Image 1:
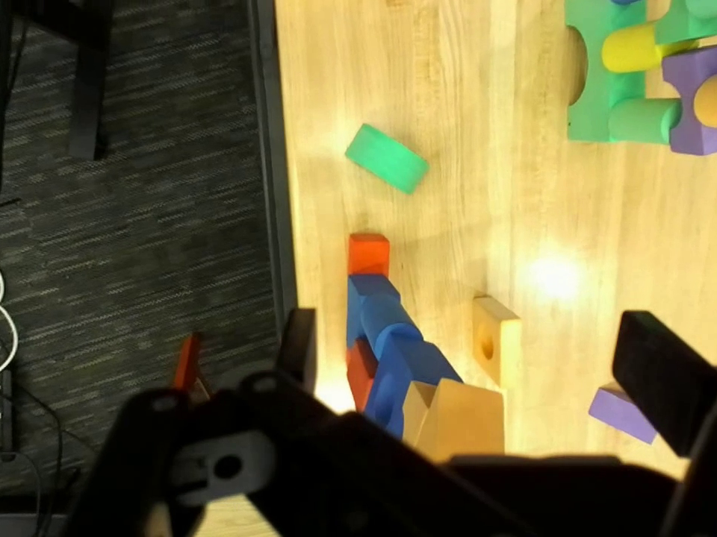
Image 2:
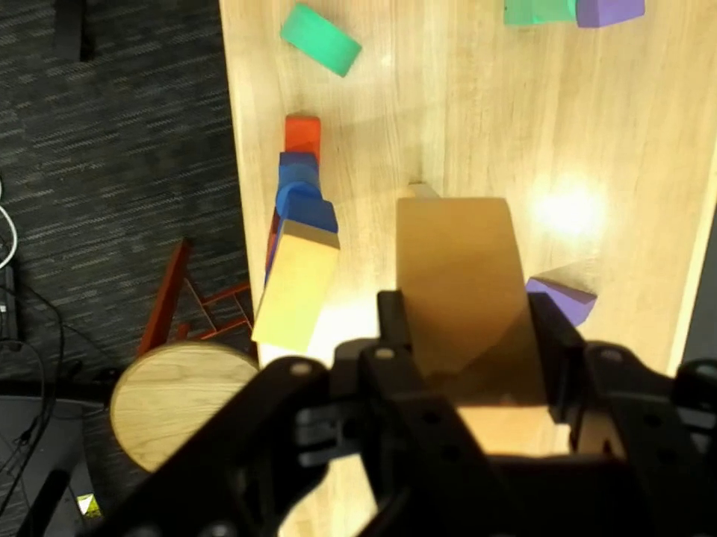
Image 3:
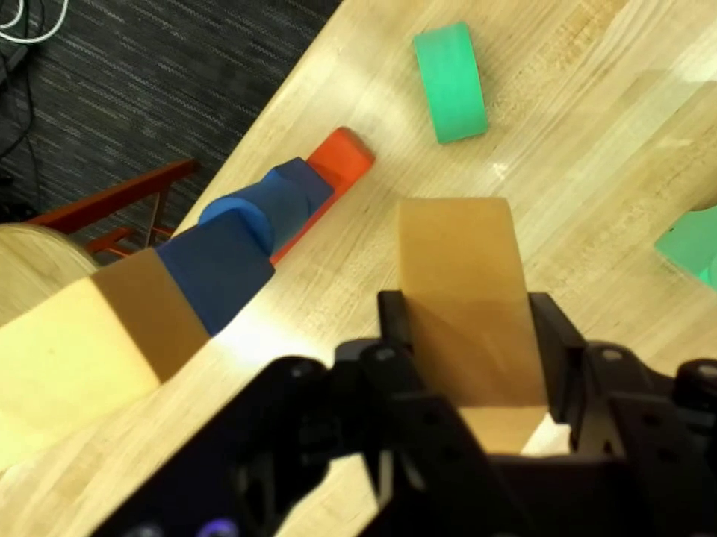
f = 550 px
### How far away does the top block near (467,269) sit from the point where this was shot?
16.4 cm.

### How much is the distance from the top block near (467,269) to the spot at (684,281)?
35.2 cm.

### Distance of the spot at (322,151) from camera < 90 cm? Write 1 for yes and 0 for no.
1

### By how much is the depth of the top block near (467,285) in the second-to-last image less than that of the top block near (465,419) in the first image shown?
11.6 cm.

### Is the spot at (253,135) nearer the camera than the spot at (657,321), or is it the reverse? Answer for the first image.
The spot at (657,321).

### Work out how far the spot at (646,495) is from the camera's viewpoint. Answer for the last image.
7.5 cm.

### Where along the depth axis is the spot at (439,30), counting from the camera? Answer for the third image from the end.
54.1 cm.

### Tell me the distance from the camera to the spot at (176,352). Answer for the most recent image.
16.3 cm.

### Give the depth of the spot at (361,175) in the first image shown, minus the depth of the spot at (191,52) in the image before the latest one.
-87.7 cm.

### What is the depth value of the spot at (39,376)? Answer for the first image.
149.3 cm.

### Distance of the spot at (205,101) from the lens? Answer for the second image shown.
148.4 cm.

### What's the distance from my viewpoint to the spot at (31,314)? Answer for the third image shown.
15.0 cm.

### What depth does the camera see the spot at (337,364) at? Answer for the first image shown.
60.4 cm.

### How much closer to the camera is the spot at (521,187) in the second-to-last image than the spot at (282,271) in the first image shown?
88.7 cm.

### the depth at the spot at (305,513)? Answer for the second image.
81.2 cm.

